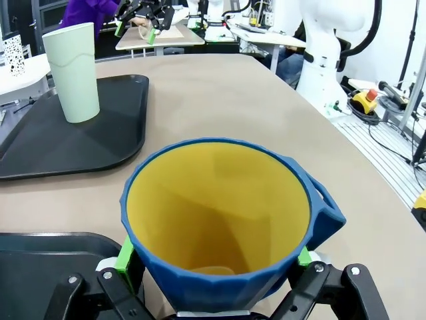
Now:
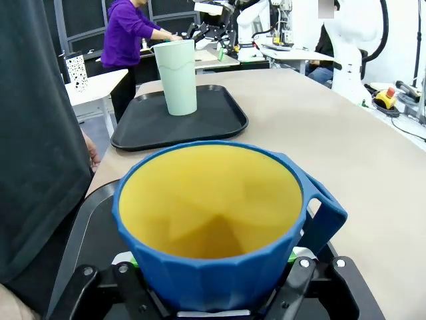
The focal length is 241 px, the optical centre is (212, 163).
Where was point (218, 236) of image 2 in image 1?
out of view
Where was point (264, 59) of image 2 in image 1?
[234, 39]
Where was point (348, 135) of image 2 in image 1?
hidden
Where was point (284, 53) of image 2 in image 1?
[258, 35]
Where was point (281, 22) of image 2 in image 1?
[264, 3]
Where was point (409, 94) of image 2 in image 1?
[392, 98]
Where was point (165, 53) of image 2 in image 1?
[50, 45]
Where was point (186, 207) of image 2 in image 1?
out of view
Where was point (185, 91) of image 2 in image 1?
[81, 92]
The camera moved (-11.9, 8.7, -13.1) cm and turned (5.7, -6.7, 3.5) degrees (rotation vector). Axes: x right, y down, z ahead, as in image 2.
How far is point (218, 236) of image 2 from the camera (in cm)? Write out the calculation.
Same point in image 1: out of view, so can't triangulate
Estimated depth ≈ 14.9 cm
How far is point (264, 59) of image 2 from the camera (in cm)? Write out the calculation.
Same point in image 1: (234, 39)
Lens distortion: too large to triangulate
Estimated depth ≈ 172.3 cm
